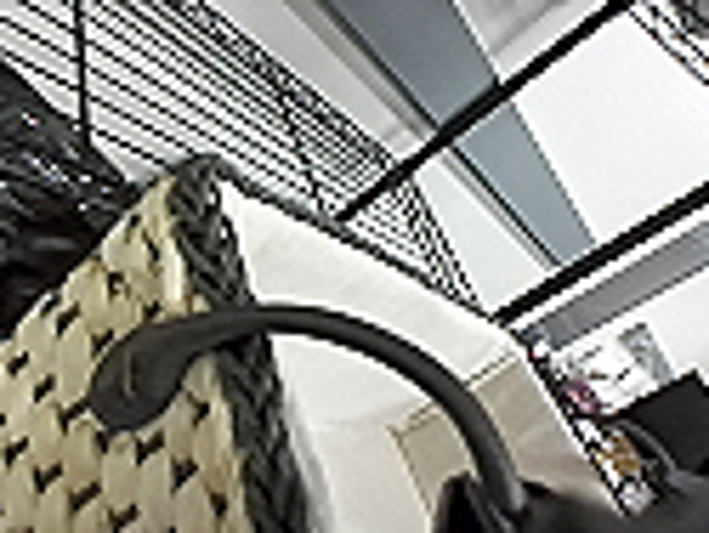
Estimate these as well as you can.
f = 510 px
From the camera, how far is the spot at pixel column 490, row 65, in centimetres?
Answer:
78 cm
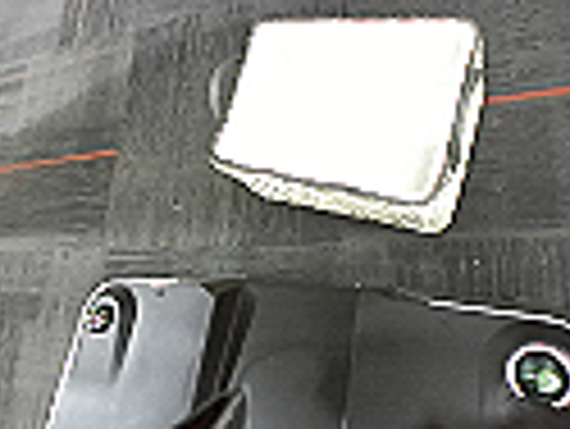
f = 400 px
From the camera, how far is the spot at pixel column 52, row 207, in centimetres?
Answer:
112 cm
